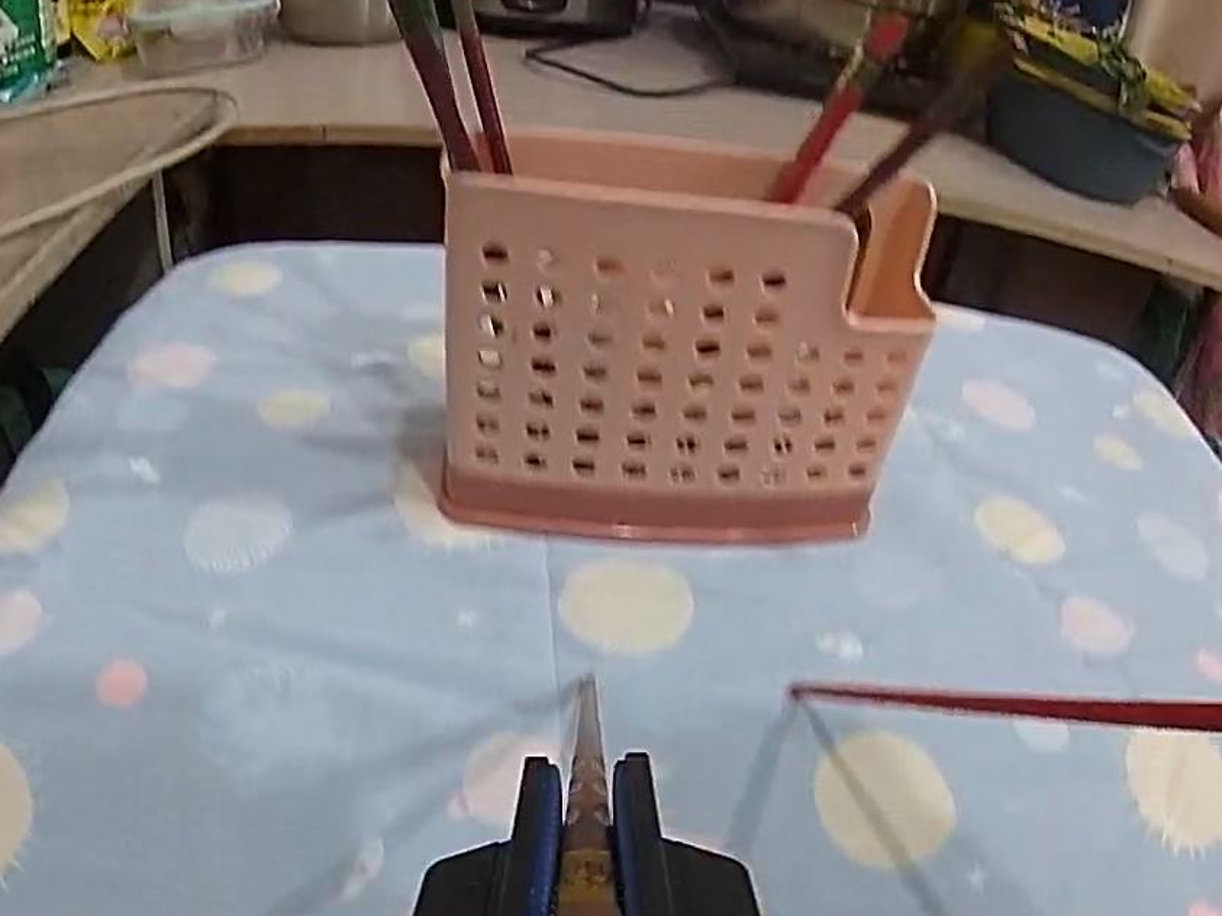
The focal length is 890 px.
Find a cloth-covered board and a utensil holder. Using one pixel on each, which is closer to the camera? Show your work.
Cloth-covered board: at (176, 744), depth ≈ 26.9 cm
Utensil holder: at (667, 364), depth ≈ 30.7 cm
Comparison: 26.9 < 30.7
Answer: cloth-covered board
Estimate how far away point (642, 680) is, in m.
0.309
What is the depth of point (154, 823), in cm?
24.8
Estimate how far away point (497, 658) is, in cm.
31.0
